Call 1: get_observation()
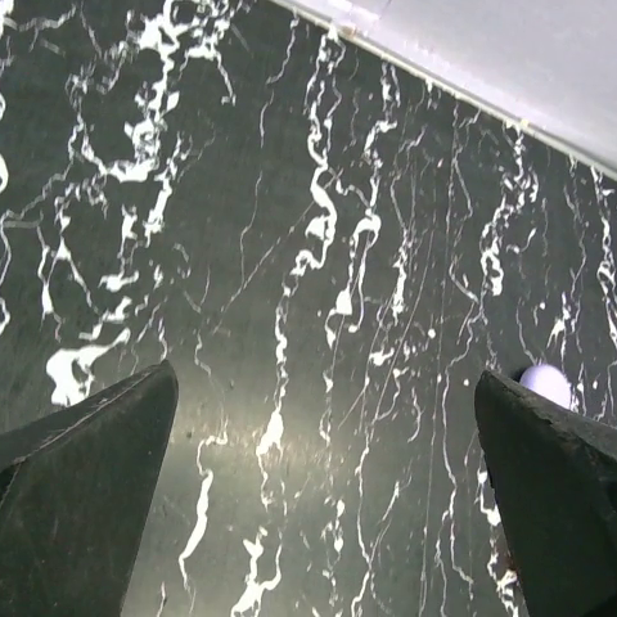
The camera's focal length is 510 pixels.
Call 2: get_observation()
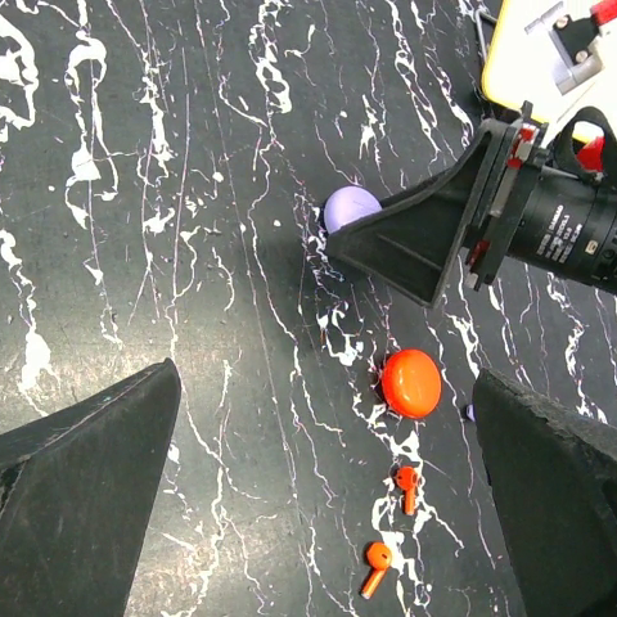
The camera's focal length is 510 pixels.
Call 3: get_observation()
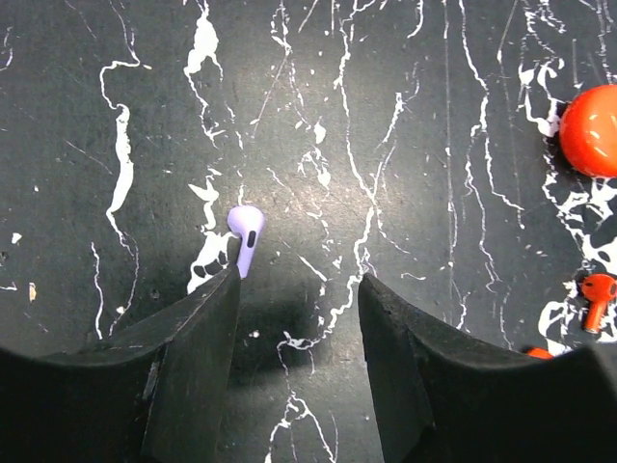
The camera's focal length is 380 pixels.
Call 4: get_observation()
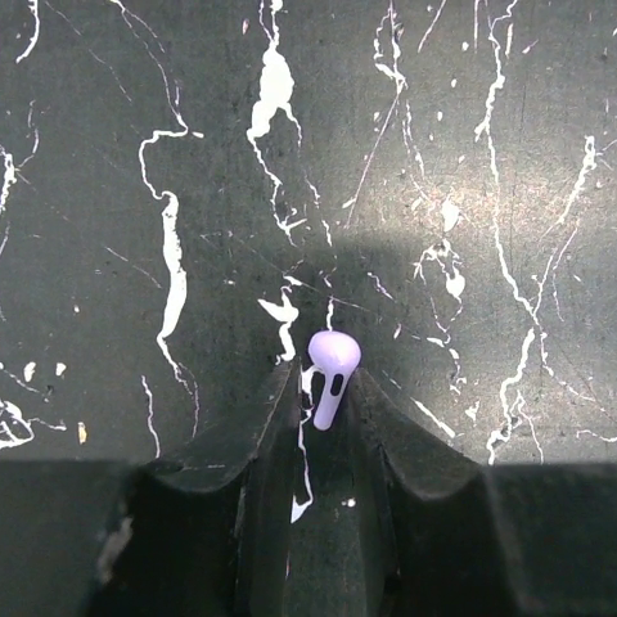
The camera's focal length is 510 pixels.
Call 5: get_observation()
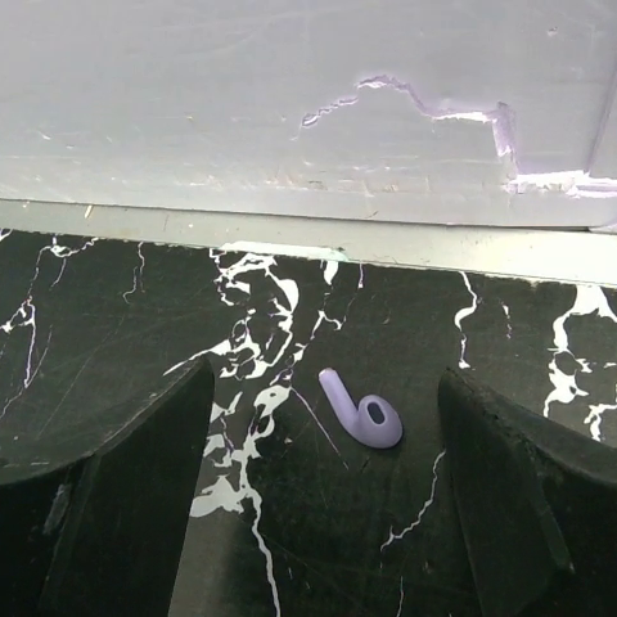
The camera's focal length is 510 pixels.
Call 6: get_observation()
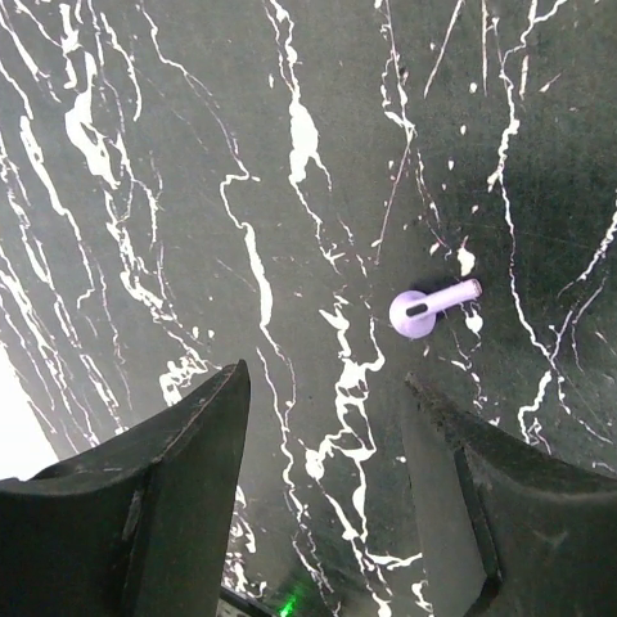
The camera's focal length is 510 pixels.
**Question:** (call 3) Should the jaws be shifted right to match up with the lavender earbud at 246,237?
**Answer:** no

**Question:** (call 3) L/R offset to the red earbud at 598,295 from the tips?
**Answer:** 16.2 centimetres right

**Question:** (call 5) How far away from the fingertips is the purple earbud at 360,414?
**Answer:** approximately 1.6 centimetres

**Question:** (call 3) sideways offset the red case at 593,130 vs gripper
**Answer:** 15.1 centimetres right

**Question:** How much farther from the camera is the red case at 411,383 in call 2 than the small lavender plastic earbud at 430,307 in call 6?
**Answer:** 18.2 centimetres

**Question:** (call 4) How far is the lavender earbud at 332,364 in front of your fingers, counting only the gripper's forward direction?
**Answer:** approximately 0.8 centimetres

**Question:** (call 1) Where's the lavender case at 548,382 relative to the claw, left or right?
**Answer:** right

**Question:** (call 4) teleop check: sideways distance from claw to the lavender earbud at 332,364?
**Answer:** 0.3 centimetres right

